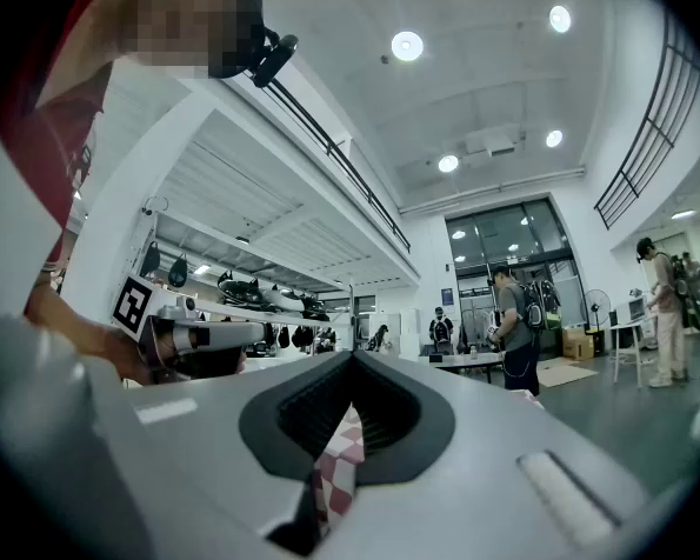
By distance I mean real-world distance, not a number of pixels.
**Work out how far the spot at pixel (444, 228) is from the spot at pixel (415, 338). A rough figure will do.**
The distance separating the spot at pixel (444, 228) and the spot at pixel (415, 338) is roughly 11 feet.

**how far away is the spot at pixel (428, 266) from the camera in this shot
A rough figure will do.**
In camera coordinates, the spot at pixel (428, 266) has a depth of 16 feet.

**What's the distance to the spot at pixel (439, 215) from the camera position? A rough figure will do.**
The distance from the camera to the spot at pixel (439, 215) comes out to 16 feet.

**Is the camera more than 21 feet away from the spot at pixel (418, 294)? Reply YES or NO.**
NO

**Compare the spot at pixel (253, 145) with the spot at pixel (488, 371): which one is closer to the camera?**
Of the spot at pixel (253, 145) and the spot at pixel (488, 371), the lower depth value goes to the spot at pixel (253, 145).

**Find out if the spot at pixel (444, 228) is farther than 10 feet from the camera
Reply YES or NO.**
YES

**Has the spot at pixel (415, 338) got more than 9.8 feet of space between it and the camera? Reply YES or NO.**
YES

